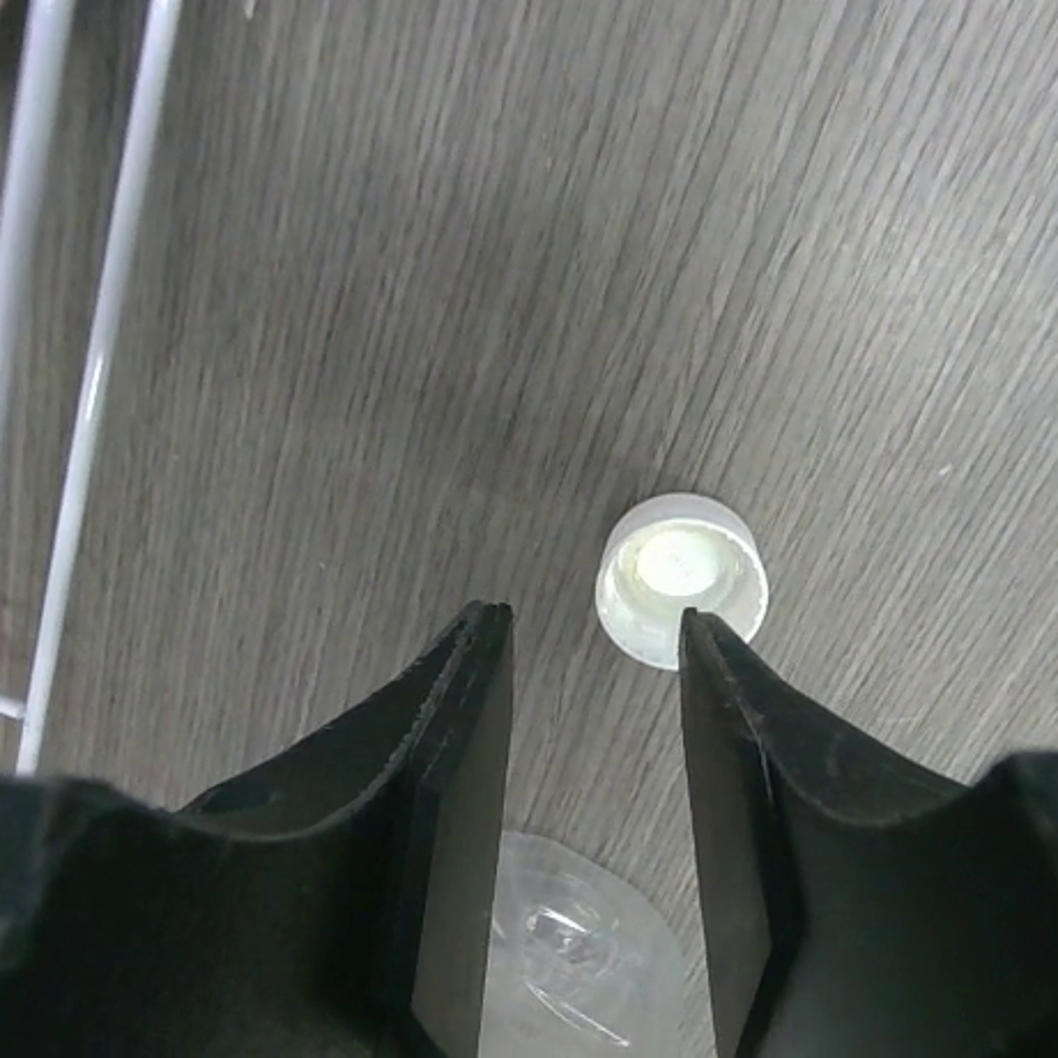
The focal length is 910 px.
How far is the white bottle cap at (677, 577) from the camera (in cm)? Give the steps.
Physical size: about 3.0 cm
Endpoints: (598, 609), (754, 547)
Apparent size = sqrt((754 - 598)^2 + (609 - 547)^2) = 168 px
Distance from the camera = focal length * physical size / apparent size = 910 * 3.0 / 168 = 16.2 cm
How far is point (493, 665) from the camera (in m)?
0.116
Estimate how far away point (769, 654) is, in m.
0.182
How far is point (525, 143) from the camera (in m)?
0.145
